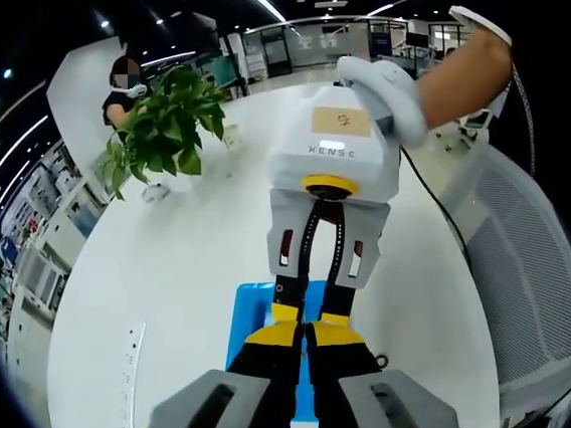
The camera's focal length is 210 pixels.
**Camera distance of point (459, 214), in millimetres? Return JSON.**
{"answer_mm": 312}

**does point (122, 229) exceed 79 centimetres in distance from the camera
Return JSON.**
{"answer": false}

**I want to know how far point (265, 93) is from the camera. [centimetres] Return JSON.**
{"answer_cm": 135.6}

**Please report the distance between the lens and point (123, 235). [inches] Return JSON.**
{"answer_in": 20.6}

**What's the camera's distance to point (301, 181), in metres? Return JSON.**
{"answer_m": 0.101}

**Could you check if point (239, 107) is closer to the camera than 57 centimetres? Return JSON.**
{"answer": false}

